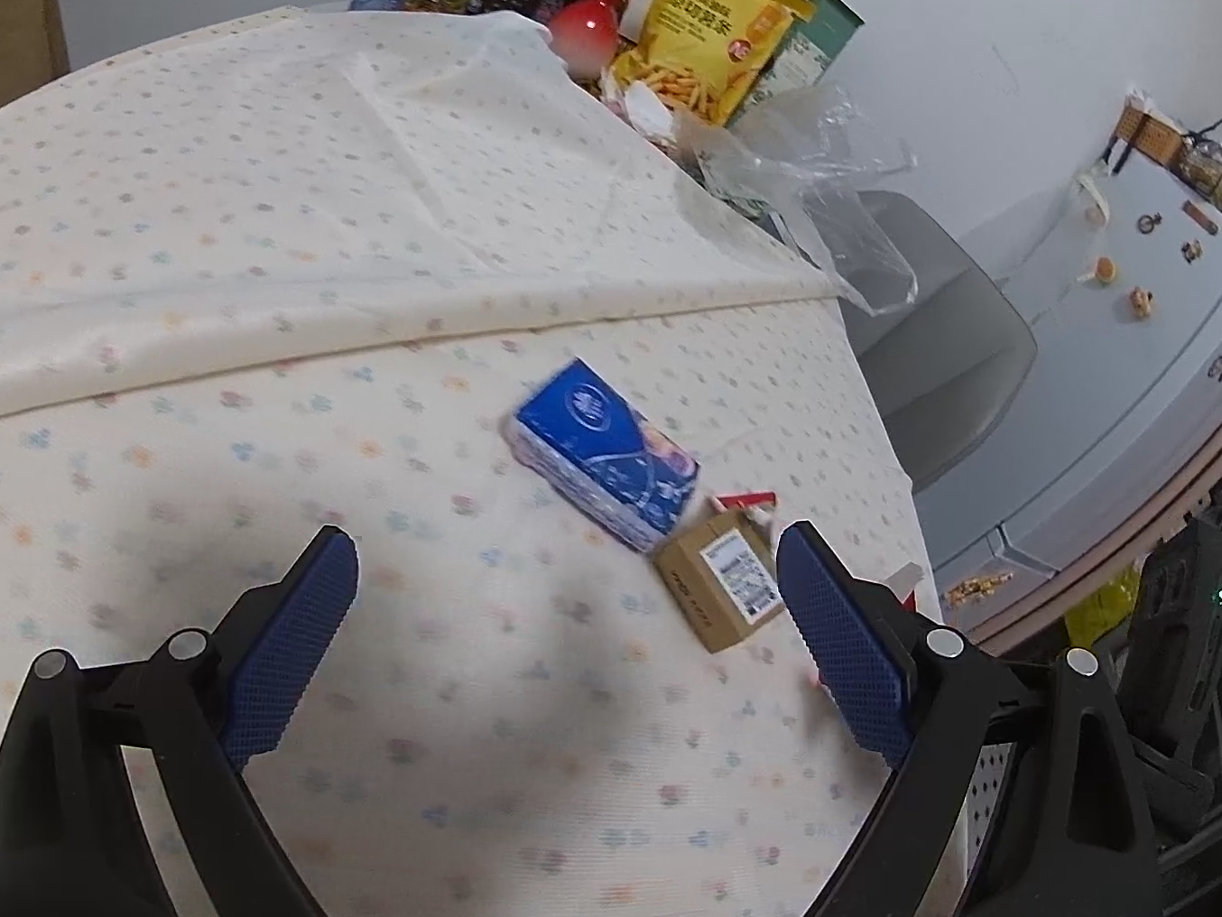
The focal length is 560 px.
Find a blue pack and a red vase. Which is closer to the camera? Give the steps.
Blue pack: at (603, 456), depth ≈ 20.6 cm
Red vase: at (587, 29), depth ≈ 63.0 cm
Compare the depths: 20.6 < 63.0
Closer to the camera: blue pack
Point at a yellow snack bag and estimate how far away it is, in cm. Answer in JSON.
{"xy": [711, 24], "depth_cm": 64.0}
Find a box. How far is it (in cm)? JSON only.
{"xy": [724, 588], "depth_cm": 18.6}
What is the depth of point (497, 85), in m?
0.417
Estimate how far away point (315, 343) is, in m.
0.190
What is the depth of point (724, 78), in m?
0.689
